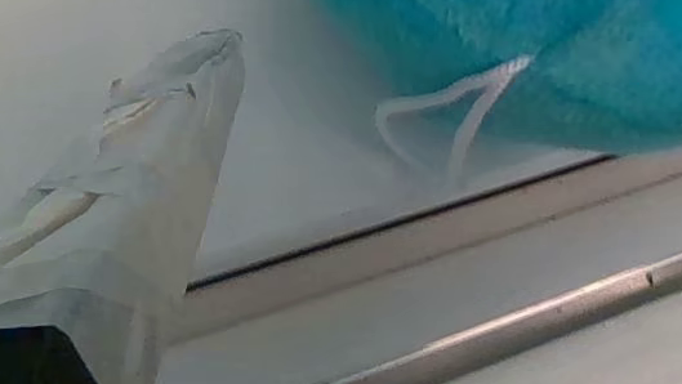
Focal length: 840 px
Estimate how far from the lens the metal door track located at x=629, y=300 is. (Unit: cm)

About 18.6 cm.

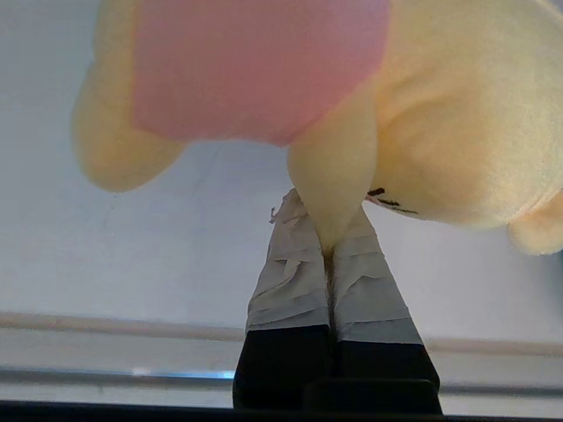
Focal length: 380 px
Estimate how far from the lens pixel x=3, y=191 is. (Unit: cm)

About 19.6 cm.

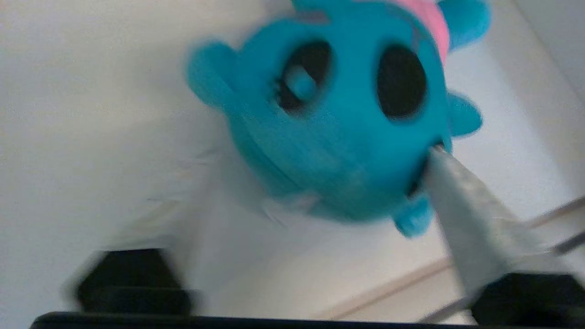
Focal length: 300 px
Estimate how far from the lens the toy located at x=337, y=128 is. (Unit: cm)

About 13.5 cm.

